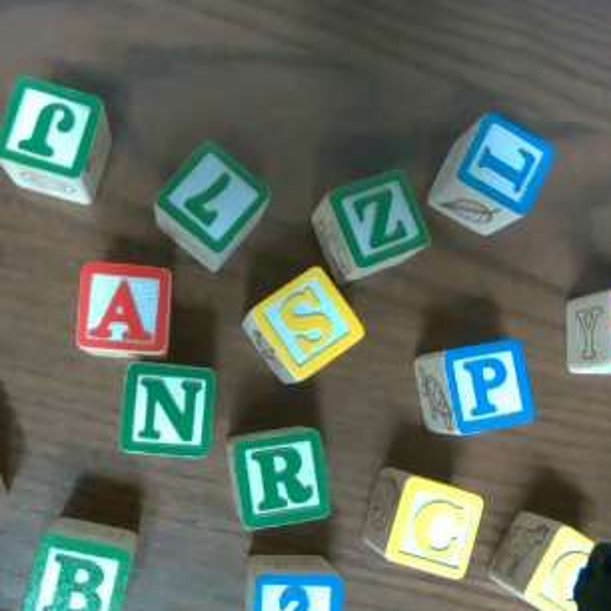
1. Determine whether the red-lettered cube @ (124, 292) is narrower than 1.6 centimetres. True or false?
false
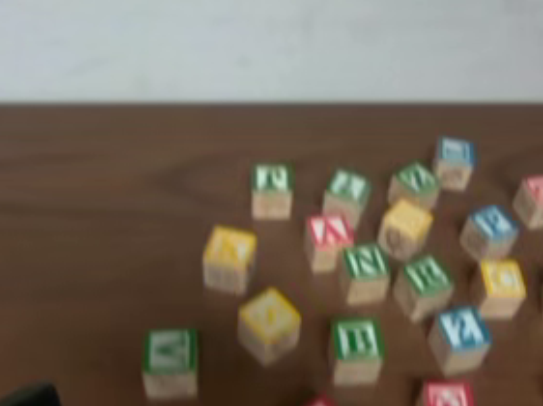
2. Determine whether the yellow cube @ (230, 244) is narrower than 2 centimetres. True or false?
false
